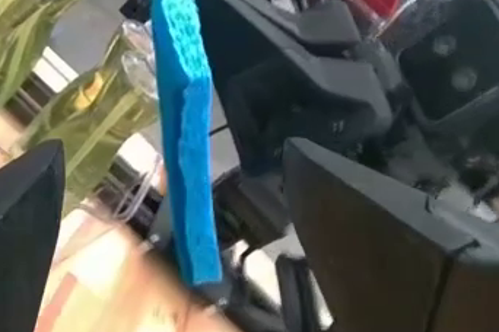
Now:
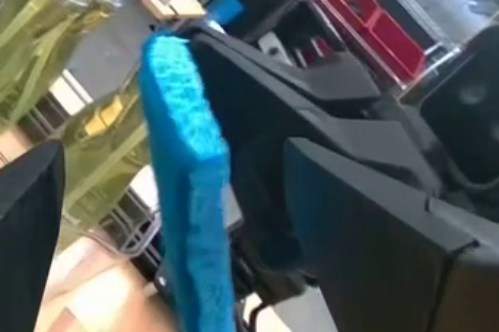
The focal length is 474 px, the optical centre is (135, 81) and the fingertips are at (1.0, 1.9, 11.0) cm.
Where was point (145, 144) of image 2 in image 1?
[130, 115]
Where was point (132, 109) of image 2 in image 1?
[111, 86]
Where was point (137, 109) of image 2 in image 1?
[117, 85]
